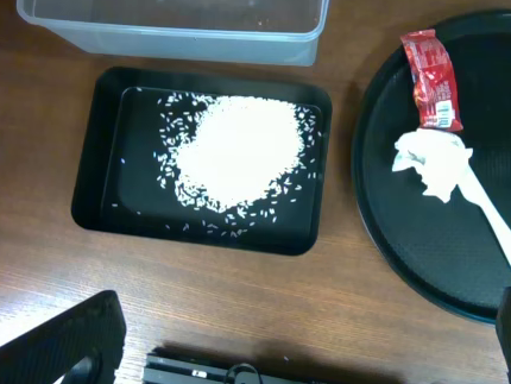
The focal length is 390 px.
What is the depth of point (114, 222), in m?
0.451
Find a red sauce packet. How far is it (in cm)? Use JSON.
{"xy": [435, 93], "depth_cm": 43.2}
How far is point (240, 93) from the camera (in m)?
0.464
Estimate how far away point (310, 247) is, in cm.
42.8
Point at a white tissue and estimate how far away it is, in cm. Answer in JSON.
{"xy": [433, 152], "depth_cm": 42.0}
